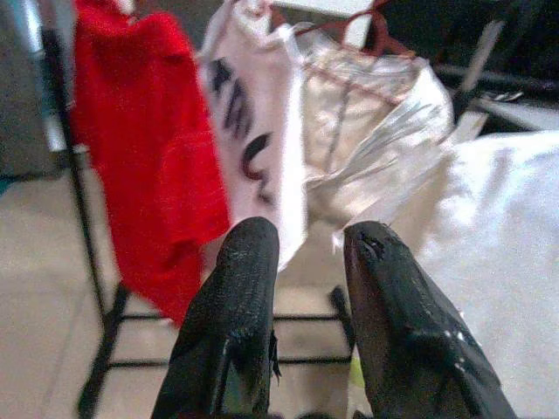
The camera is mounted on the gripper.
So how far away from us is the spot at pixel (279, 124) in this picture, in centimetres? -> 51.0
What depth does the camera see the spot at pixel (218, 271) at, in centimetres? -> 7.3
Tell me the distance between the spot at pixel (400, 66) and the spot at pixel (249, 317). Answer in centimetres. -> 58.8
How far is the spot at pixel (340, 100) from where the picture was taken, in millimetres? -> 648
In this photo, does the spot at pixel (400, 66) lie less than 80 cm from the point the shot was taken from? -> yes
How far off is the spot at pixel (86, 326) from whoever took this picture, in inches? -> 33.2
